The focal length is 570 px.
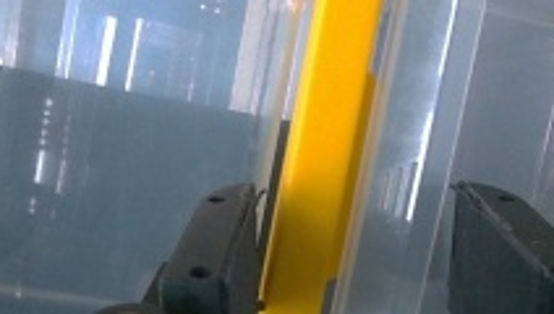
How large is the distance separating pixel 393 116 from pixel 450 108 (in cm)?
1.1

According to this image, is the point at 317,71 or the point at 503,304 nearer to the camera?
the point at 503,304

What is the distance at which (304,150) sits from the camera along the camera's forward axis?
106 mm

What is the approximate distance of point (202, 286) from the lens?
70mm

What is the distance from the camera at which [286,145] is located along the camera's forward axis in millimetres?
111

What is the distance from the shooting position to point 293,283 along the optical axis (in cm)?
10.8

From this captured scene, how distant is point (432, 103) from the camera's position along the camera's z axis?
0.348ft

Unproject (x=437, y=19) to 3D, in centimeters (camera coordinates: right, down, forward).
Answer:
(3.0, -2.6, 10.6)

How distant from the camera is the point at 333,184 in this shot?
10.7 cm

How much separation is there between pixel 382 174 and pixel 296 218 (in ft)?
0.06

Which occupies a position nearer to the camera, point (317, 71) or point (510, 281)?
point (510, 281)

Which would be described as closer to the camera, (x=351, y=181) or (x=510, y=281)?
(x=510, y=281)

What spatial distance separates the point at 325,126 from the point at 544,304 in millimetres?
50

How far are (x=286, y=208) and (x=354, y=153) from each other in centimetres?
1.7

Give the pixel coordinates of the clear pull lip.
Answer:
(411, 200)

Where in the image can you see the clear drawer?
[542,200]

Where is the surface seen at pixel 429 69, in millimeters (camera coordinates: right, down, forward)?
(29, -16, 106)

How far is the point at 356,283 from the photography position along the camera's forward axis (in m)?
0.11

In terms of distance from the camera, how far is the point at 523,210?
0.287 feet
